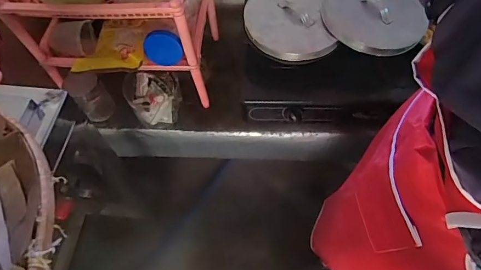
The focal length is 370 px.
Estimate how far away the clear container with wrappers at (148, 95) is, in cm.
97.4
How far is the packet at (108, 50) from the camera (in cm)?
88.5
